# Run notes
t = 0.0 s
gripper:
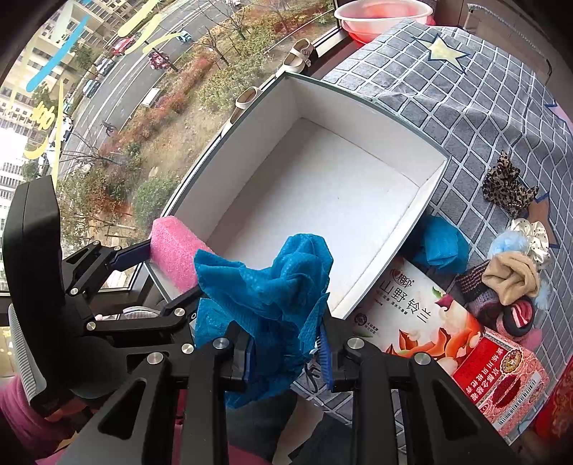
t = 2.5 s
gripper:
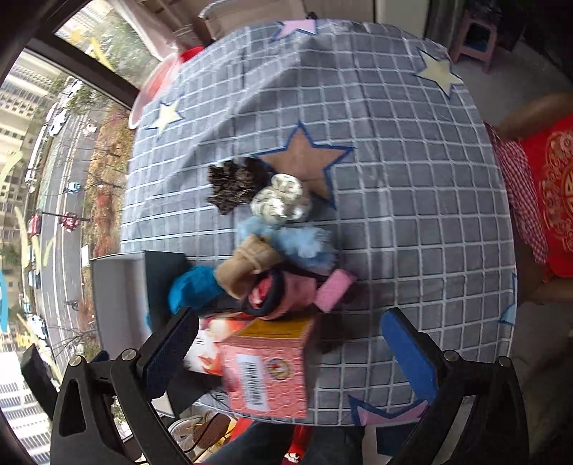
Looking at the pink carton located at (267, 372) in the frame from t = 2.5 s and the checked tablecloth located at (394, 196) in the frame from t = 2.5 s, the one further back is the checked tablecloth.
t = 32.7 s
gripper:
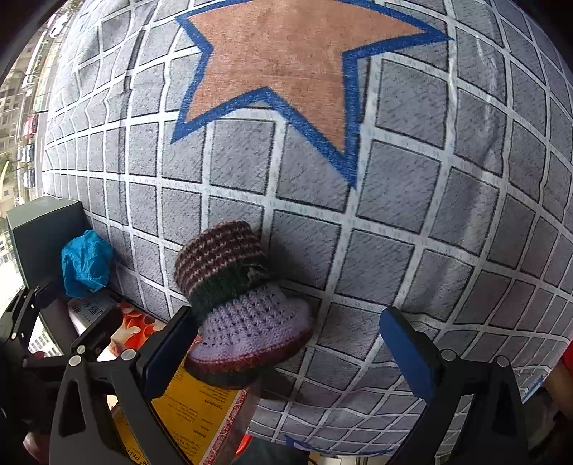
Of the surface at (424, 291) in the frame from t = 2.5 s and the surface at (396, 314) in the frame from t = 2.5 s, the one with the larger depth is the surface at (424, 291) in the frame from t = 2.5 s.
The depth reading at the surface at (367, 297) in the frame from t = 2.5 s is 27.9 cm.
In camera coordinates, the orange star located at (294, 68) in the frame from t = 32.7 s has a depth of 6.0 cm.
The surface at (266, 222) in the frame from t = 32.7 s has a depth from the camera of 8.8 cm.
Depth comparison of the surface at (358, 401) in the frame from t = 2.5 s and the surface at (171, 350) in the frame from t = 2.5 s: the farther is the surface at (358, 401) in the frame from t = 2.5 s.
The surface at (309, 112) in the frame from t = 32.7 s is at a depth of 6.6 cm.
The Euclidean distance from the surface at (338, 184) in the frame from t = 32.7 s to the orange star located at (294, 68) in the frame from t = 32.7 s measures 4.6 cm.
